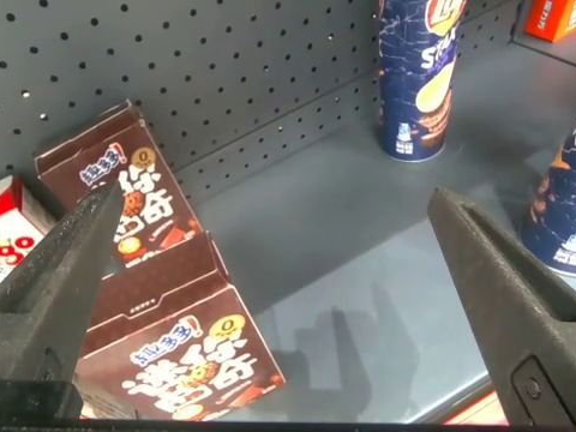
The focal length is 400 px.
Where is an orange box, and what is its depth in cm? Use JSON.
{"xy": [569, 18], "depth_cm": 45.2}
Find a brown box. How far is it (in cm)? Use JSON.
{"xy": [177, 355], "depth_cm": 21.5}
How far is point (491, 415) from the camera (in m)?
0.28
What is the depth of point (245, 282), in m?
0.38
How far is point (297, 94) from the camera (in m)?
0.42
